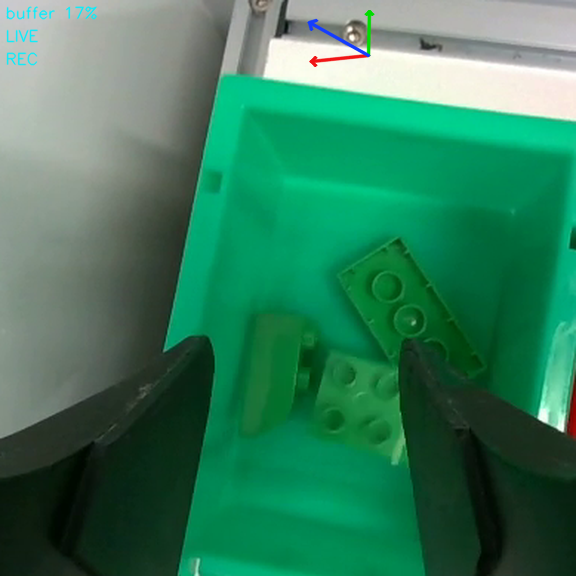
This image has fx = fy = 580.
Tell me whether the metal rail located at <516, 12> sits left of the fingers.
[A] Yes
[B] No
B

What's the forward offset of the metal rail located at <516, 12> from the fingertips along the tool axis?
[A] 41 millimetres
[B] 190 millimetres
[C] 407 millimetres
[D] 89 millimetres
B

